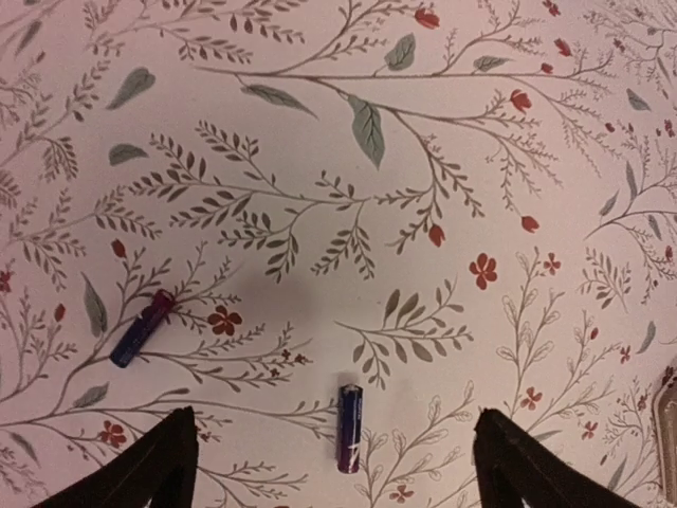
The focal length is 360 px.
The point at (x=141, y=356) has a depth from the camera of 15.1 cm.
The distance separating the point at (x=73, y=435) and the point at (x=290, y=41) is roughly 24.5 cm.
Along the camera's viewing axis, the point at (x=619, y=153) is 18.9 cm out.
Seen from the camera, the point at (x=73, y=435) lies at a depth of 14.2 cm.
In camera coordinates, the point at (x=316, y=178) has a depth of 16.7 cm.
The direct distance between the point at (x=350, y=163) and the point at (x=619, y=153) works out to 19.0 cm.
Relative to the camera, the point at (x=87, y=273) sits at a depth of 15.2 cm.
